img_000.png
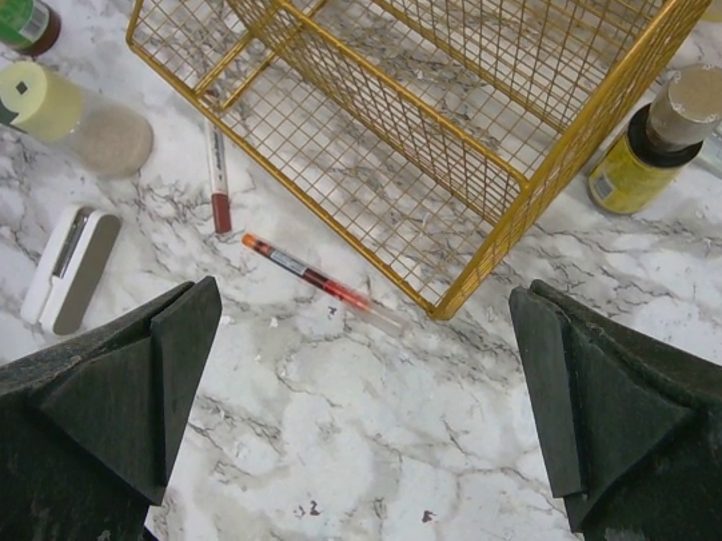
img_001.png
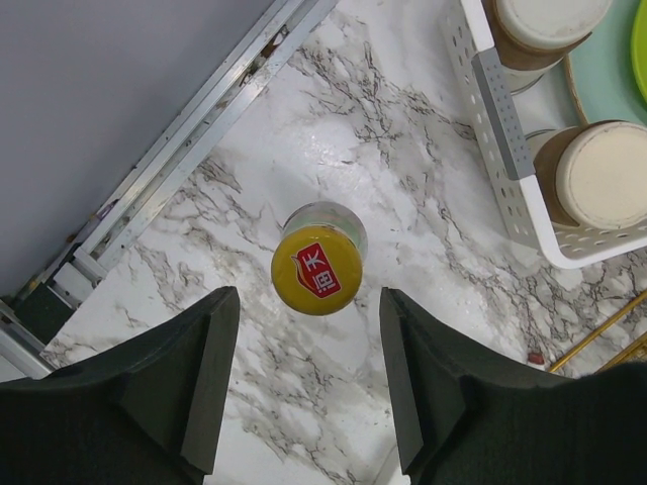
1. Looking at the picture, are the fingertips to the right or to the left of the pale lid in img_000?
Right
